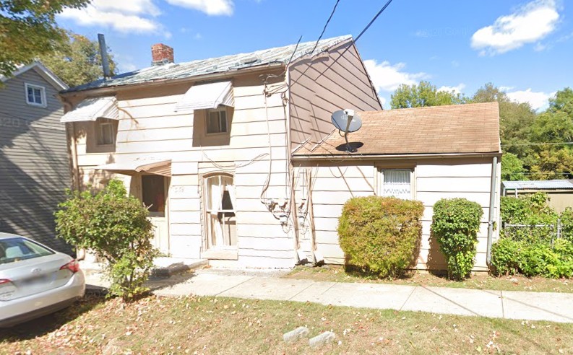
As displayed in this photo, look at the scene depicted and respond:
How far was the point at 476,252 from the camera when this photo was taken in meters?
7.43

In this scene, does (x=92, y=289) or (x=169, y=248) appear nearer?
(x=92, y=289)

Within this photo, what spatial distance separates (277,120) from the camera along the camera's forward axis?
8500 mm

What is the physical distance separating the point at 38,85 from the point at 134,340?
15708 millimetres

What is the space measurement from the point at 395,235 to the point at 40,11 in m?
10.2

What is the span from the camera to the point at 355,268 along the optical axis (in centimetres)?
827

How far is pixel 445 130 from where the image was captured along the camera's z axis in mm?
8641

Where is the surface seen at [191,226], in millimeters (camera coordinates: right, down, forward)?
(-2455, 1265, 9508)

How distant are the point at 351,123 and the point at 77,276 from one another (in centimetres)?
640

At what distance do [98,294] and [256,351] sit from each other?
4360 mm

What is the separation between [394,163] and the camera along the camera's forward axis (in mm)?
8094

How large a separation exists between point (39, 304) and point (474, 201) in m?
7.71

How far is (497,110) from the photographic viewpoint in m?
9.12

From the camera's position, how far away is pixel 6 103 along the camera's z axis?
1500 cm

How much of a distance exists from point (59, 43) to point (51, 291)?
826 cm

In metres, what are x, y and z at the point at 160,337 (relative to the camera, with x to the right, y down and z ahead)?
(-1.81, 2.30, 5.28)

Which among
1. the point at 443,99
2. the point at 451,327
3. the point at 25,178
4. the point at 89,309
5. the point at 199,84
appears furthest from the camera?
the point at 443,99

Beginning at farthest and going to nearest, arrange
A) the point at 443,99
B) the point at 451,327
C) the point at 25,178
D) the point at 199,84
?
the point at 443,99
the point at 25,178
the point at 199,84
the point at 451,327

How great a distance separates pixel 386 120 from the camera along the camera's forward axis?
403 inches

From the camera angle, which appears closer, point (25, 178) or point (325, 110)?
point (325, 110)

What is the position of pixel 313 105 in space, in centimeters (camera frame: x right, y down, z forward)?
(72, -194, 987)

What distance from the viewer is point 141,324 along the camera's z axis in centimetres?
573
